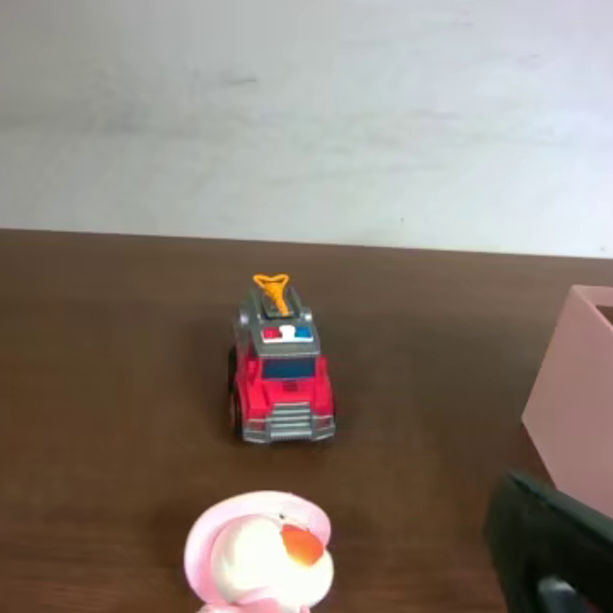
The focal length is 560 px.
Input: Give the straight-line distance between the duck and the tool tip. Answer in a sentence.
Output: The distance from the fingertips to the duck is 149 mm.
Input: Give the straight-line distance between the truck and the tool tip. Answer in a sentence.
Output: The distance from the fingertips to the truck is 237 mm.
